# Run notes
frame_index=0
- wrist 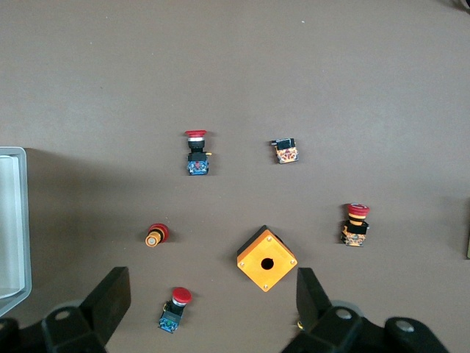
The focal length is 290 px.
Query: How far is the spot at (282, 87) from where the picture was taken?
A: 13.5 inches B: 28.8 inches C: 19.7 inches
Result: C
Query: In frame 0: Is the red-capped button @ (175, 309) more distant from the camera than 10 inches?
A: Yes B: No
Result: A
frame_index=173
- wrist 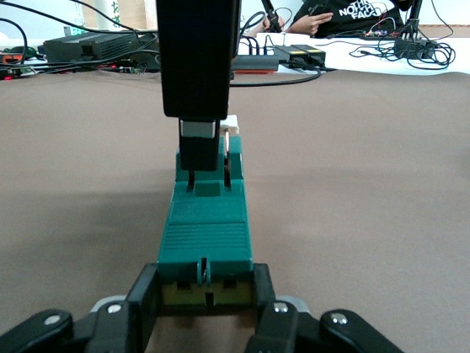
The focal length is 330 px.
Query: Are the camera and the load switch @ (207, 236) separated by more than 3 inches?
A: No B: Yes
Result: B
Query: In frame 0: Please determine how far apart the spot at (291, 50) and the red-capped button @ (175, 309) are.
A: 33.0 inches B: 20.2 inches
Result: B
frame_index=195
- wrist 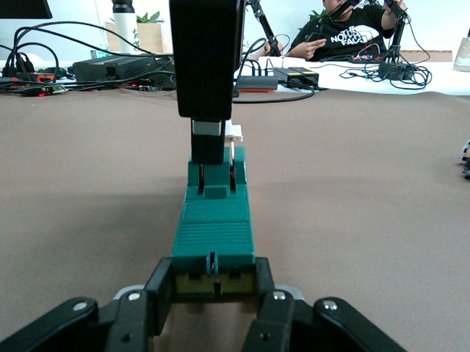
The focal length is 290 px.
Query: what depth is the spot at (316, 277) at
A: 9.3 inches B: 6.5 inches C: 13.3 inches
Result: B
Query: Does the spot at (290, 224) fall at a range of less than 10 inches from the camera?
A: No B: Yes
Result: B
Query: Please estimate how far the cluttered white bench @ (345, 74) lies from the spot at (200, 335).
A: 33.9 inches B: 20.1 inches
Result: A
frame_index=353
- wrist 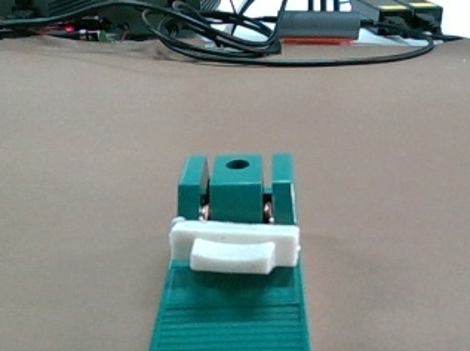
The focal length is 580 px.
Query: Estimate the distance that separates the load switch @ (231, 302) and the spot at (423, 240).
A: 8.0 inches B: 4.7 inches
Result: B
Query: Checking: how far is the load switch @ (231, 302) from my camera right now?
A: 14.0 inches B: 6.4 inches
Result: B
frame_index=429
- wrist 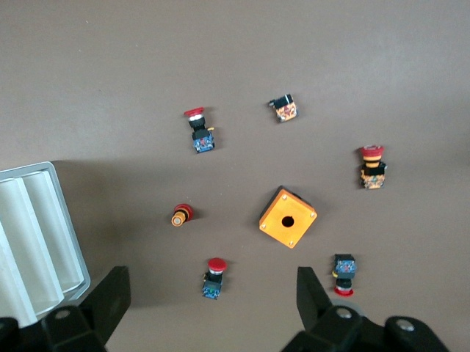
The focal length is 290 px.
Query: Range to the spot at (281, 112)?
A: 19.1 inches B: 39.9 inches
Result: A
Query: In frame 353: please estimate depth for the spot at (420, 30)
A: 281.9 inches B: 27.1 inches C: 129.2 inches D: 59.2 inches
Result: B
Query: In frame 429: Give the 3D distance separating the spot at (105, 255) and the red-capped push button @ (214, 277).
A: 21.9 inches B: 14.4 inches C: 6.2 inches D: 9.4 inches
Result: D
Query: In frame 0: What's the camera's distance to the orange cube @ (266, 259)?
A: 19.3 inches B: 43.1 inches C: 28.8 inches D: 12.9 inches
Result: A
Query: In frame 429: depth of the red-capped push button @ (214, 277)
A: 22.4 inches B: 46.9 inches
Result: A
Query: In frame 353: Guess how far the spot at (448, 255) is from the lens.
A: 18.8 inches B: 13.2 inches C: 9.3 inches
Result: C
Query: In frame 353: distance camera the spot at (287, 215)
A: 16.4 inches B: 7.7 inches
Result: B
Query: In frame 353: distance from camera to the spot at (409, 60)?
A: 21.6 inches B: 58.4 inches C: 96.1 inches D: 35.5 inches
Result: A
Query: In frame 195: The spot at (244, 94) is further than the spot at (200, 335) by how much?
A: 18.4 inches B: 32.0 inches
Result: A
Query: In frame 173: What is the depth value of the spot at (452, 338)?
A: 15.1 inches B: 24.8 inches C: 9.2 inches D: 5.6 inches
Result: D
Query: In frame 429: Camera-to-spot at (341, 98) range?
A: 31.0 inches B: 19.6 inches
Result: B
